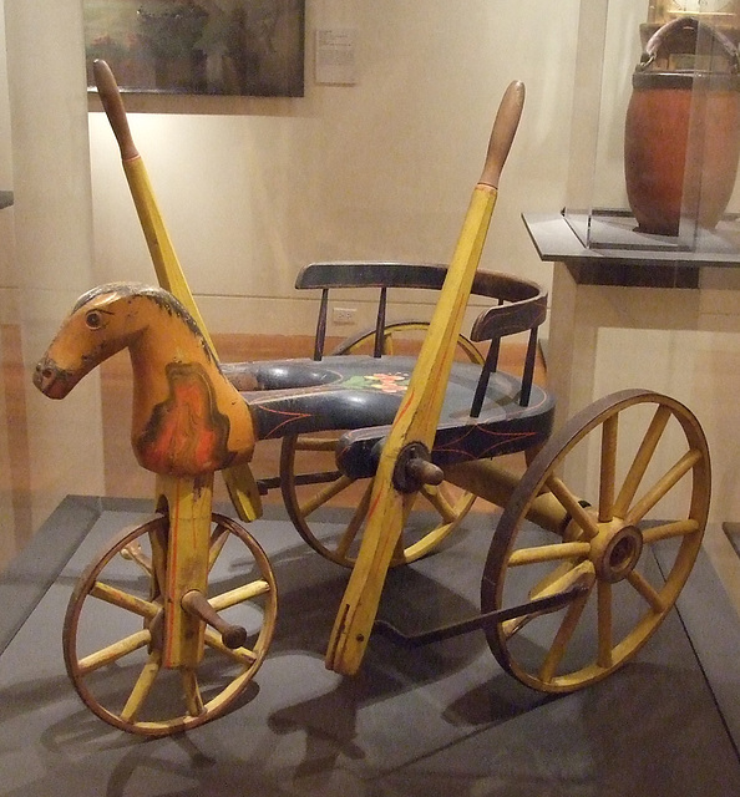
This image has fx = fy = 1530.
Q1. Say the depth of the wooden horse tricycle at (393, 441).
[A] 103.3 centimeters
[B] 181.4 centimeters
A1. B

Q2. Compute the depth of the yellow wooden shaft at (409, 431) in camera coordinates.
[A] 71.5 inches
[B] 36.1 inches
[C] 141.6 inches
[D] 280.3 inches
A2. A

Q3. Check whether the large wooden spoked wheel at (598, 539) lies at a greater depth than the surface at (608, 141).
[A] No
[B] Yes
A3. A

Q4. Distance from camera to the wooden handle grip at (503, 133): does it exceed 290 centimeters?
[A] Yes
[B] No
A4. B

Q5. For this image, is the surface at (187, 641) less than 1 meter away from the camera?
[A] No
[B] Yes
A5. A

